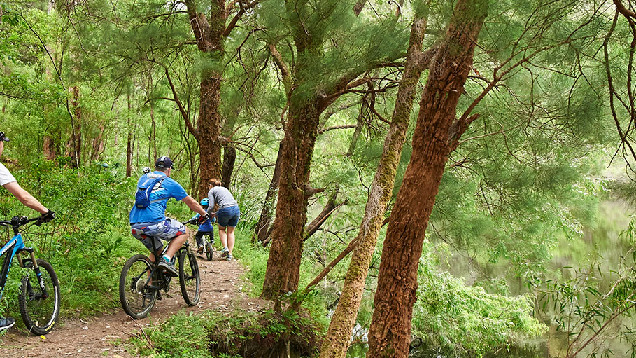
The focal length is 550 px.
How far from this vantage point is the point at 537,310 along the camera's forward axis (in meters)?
14.1

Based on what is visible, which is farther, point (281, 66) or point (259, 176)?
point (259, 176)

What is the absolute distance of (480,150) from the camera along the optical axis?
667 cm

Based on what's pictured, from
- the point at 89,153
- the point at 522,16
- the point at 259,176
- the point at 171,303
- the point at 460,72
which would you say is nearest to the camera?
the point at 460,72

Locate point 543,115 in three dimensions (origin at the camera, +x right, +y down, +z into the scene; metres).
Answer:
(2.10, -0.59, 5.23)

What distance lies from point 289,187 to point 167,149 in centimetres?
1207

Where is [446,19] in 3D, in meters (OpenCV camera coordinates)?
(0.97, -1.21, 4.17)

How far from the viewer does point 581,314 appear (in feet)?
15.6

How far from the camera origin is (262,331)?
22.3ft

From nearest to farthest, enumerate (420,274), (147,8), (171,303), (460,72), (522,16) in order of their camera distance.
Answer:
(460,72) → (522,16) → (171,303) → (147,8) → (420,274)

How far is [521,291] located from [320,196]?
36.8ft

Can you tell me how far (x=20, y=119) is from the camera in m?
11.4

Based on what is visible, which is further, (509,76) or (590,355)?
(509,76)

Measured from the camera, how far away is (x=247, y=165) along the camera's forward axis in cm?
1751

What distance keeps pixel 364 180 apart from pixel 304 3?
4.19 m

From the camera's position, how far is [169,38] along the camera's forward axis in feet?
28.0

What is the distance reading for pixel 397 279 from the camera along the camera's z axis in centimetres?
426

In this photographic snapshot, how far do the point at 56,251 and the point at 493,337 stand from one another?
8211 millimetres

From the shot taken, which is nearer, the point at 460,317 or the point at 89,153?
the point at 460,317

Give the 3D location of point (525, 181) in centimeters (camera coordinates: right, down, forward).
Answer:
(249, 2, 680)

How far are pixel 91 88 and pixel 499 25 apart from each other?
950cm

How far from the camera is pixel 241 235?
41.1 feet

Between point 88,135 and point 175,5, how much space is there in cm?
597
